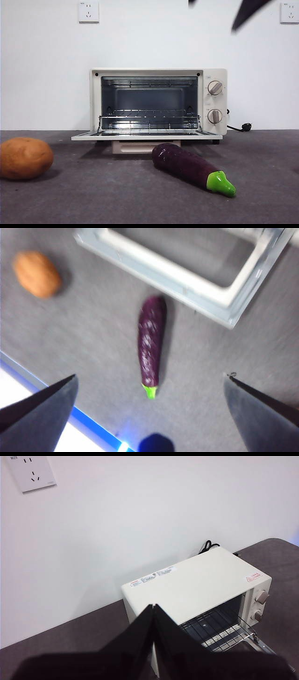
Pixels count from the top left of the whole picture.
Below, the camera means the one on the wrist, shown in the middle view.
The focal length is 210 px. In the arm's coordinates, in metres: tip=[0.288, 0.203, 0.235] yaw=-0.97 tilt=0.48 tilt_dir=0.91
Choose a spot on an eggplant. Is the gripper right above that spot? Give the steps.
Eggplant: at (152, 345)
Where the gripper would land: (172, 365)
Error right in the image ≈ -0.030 m
Error up in the image ≈ 0.031 m
Image right, in the arm's axes = (cos(yaw), sin(yaw)) = (cos(-0.97), sin(-0.97)) = (0.565, -0.825)
Image up, in the arm's axes = (-sin(yaw), cos(yaw)) = (0.825, 0.565)
Move = error right × image right + error up × image up = -0.030 × (0.565, -0.825) + 0.031 × (0.825, 0.565) = (0.009, 0.042) m
New position = tip + move = (0.288, 0.203) + (0.009, 0.042) = (0.297, 0.245) m
Distance to move = √(0.009² + 0.042²) = 0.043 m
Lined up (within 0.02 m)? 0.043 ≥ 0.02, so no
